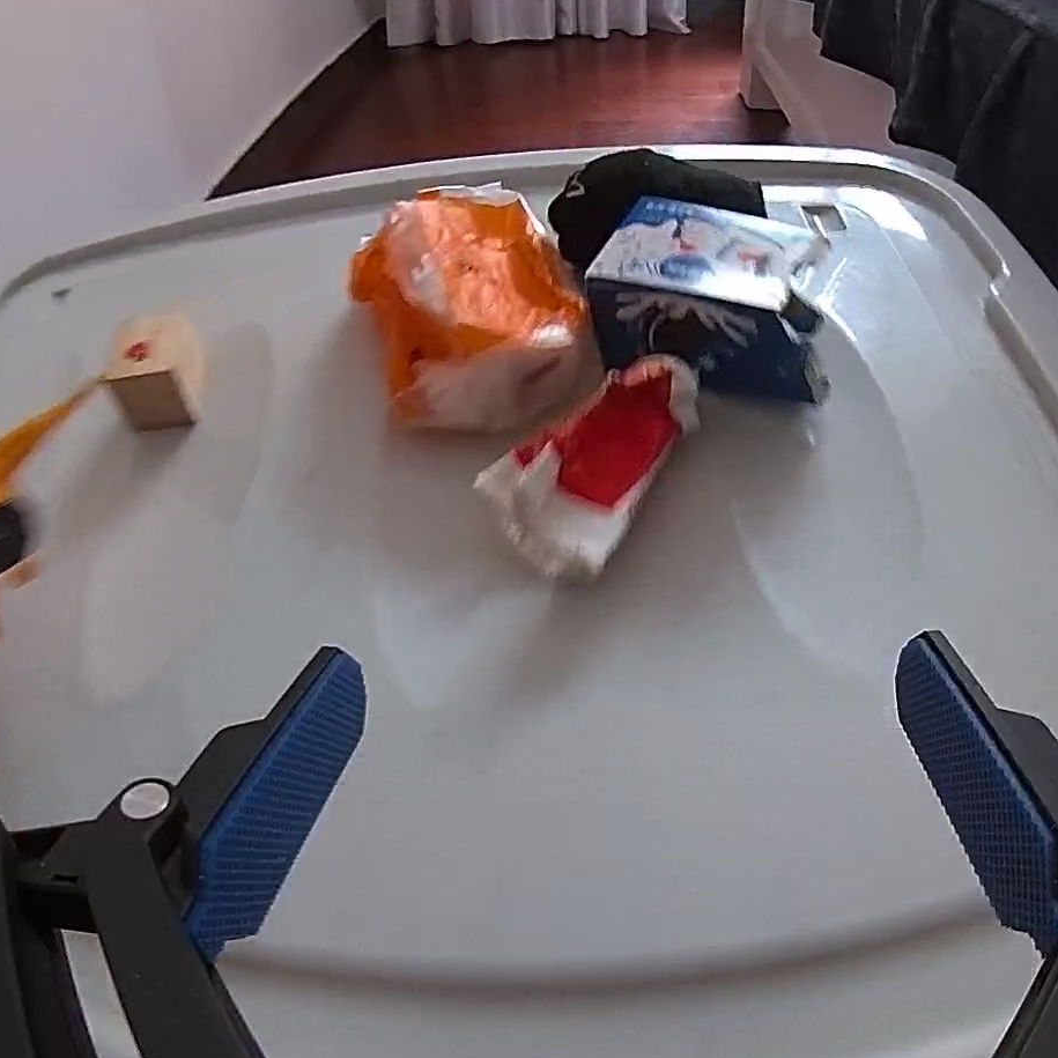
Camera-to-orange plastic wrapper at (x=480, y=317) range?
(A) 6 cm
(B) 12 cm
(C) 24 cm
(C) 24 cm
How wide is the orange plastic wrapper at (x=480, y=317), for grasping purposes?
(A) 7 cm
(B) 14 cm
(A) 7 cm
Measure the straight-line distance from the orange plastic wrapper at (x=480, y=317) to the blue carton at (x=685, y=280).
(A) 7 cm
(B) 4 cm
(A) 7 cm
